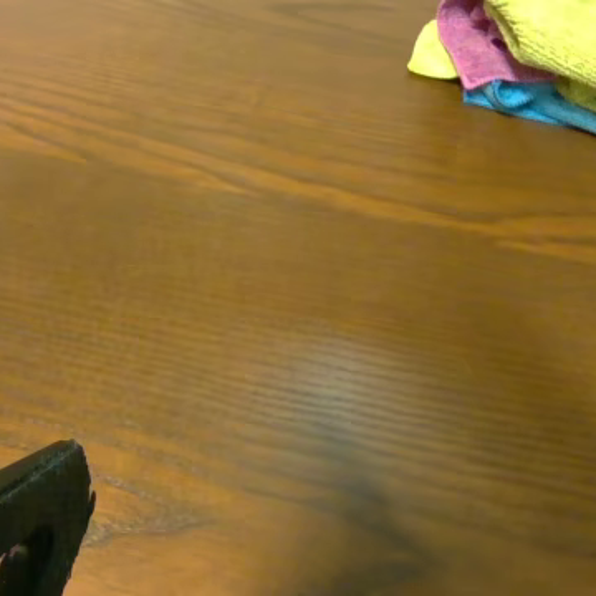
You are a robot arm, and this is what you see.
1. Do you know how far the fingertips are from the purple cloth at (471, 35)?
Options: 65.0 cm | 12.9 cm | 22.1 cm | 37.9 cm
37.9 cm
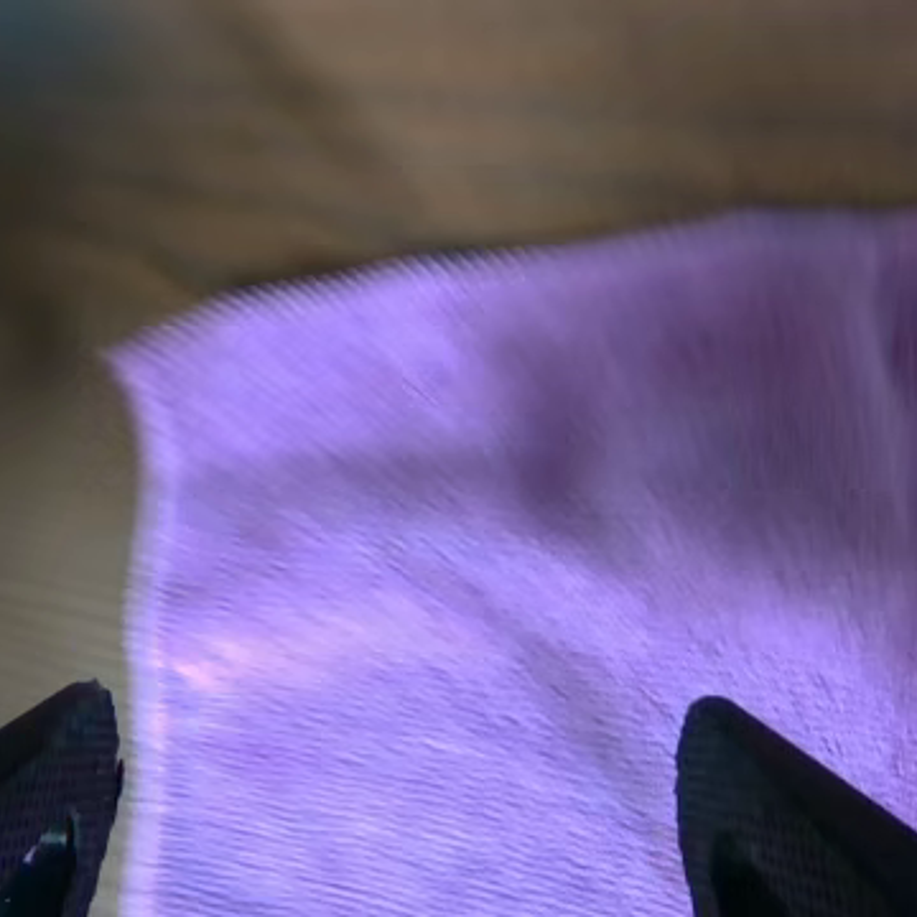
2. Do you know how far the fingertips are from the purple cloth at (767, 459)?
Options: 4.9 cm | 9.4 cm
9.4 cm
